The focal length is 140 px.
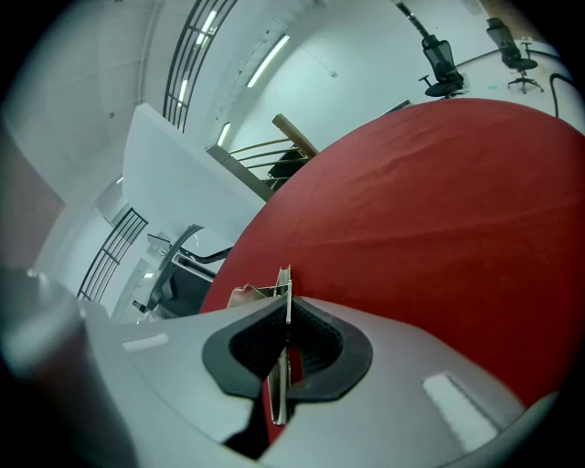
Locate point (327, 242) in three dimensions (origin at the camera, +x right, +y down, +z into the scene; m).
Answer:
(0.045, 0.016, 0.178)

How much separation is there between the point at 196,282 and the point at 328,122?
3505 mm

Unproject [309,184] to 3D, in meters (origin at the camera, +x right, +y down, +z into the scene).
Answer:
(0.046, -0.131, 0.377)

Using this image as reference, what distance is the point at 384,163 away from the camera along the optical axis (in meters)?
0.18

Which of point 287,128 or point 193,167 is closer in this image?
point 193,167

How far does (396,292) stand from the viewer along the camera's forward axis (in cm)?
8.4

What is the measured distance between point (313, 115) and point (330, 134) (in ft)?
1.84

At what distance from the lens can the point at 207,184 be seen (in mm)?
884

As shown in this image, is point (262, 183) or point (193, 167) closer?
point (193, 167)

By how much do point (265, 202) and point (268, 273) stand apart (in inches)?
34.40

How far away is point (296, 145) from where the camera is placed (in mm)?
1938

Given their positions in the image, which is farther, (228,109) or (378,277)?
(228,109)

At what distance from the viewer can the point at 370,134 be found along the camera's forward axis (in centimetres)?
27.8

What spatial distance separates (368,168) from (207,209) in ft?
4.00

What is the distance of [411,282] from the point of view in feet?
0.26

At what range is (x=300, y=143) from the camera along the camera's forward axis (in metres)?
1.88

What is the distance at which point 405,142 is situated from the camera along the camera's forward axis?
167 mm
